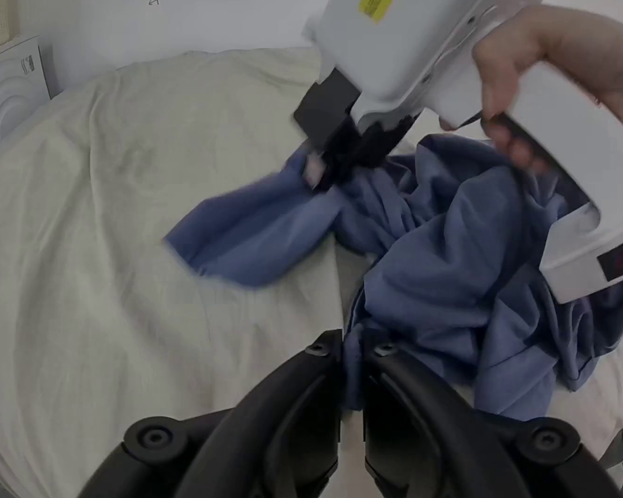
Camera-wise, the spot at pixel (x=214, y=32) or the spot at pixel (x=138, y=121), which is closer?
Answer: The spot at pixel (x=138, y=121)
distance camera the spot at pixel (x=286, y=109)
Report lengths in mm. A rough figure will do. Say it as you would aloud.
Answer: Three hundred twenty-eight millimetres
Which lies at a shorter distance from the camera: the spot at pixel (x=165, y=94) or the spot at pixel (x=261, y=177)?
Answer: The spot at pixel (x=261, y=177)
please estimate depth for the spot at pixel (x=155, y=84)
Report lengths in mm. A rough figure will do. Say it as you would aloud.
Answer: Four hundred fifty-nine millimetres
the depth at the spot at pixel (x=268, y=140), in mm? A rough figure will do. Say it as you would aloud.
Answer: Two hundred seventy-five millimetres
